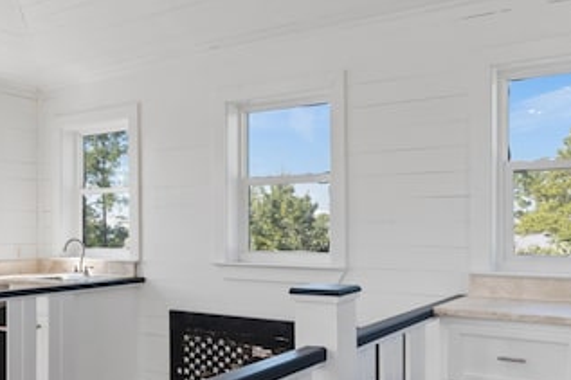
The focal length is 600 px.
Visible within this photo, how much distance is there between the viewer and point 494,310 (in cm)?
253

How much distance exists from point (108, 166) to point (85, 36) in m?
1.07

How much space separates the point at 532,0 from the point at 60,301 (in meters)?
2.93

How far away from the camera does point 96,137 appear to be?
4.70 m

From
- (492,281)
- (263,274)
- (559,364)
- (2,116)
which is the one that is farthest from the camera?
(2,116)

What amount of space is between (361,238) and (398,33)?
1.13 m

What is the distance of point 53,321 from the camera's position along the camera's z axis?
330 centimetres

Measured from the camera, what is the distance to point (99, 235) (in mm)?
4597

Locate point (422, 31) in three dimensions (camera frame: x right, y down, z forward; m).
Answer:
(0.70, -0.83, 3.31)

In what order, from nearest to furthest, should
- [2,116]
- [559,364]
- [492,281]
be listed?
[559,364]
[492,281]
[2,116]

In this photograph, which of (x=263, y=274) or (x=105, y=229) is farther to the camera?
(x=105, y=229)

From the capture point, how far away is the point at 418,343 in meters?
2.37

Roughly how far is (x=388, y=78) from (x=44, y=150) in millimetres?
2881

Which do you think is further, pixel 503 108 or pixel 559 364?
pixel 503 108

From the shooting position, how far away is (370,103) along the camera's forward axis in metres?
3.43

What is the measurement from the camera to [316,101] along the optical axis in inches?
146

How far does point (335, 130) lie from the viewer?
350 centimetres

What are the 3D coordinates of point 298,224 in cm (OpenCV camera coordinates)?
(7, 22, 376)

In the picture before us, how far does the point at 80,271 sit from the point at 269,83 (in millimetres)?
2067

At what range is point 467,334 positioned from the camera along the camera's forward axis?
2557 mm

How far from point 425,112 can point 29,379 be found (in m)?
2.51

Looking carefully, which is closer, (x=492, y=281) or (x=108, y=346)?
(x=492, y=281)

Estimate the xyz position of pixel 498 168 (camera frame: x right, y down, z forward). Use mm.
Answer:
(1044, -100, 3138)
